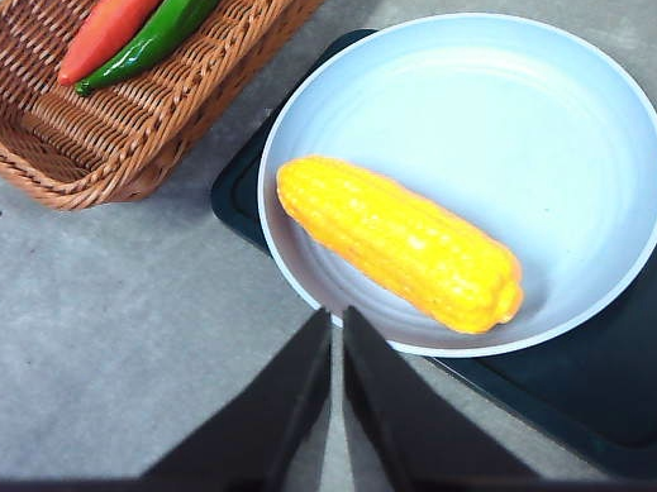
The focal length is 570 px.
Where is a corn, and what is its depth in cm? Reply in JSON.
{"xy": [415, 248], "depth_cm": 24.2}
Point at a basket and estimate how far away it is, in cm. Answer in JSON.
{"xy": [75, 151], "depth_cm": 37.5}
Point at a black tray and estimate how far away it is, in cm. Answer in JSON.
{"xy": [625, 387], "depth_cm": 24.0}
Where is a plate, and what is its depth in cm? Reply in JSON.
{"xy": [503, 118], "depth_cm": 31.7}
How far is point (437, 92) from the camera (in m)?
0.335
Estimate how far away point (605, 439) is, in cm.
23.0
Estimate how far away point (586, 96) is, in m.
0.303
